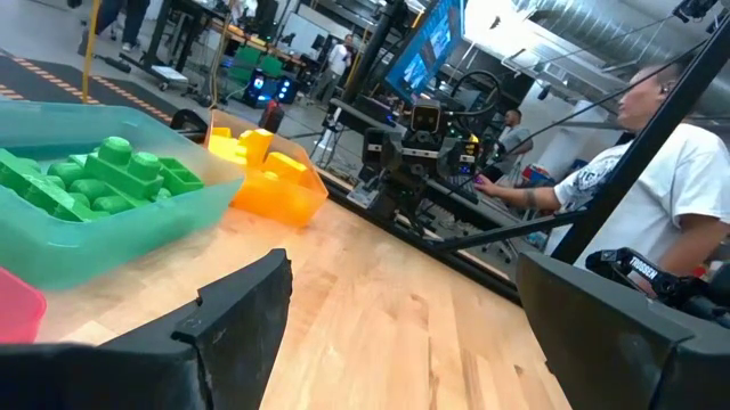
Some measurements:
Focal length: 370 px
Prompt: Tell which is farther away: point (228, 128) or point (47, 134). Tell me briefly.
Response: Point (228, 128) sits farther back.

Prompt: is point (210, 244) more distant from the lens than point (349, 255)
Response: no

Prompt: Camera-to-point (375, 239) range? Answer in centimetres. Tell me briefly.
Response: 70.2 centimeters.

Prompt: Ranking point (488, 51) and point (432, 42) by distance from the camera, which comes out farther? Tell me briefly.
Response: The farther one is point (488, 51).

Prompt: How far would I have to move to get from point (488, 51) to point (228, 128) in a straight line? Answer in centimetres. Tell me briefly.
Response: My estimate is 495.2 centimeters.

